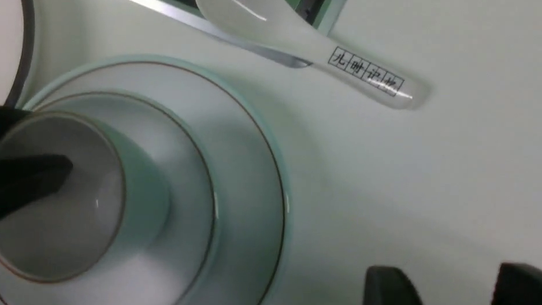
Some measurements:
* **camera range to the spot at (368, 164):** 277 mm.
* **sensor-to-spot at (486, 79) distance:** 273 mm.
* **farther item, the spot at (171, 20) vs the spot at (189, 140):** The spot at (171, 20).
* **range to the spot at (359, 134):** 281 mm.
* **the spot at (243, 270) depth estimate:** 271 mm.
